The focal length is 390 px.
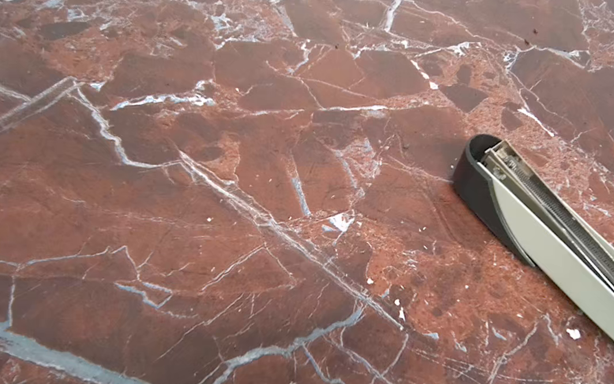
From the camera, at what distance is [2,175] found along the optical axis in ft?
0.643

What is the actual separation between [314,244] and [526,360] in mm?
111

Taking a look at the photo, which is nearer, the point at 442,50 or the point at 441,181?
the point at 441,181

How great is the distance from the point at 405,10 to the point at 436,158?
0.131 meters

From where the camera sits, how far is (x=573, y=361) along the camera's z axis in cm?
17.2

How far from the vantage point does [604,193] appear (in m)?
0.228

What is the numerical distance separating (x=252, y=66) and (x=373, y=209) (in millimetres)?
118

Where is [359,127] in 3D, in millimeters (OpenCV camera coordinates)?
(32, -35, 237)

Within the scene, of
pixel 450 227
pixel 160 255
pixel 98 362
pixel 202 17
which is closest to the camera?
pixel 98 362

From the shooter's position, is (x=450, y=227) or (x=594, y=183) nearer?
(x=450, y=227)

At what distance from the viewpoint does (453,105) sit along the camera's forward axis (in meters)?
0.255

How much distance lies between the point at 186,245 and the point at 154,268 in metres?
0.017

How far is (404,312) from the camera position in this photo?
0.177 meters

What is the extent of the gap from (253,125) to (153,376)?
133mm

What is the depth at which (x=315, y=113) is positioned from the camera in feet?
0.782

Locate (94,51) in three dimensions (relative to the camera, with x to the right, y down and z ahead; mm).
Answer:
(-127, -78, 247)

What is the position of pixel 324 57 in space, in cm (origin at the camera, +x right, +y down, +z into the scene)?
(1.2, -8.2, 26.6)

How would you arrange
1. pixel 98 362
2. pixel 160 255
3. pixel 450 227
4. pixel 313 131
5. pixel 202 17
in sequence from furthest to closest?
pixel 202 17 > pixel 313 131 > pixel 450 227 > pixel 160 255 > pixel 98 362

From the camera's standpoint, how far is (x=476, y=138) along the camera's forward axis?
0.207 metres

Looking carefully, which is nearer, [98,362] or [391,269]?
[98,362]

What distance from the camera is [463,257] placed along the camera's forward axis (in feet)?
0.644

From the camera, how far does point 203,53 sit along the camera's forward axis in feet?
0.838

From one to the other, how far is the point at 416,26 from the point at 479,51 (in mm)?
49
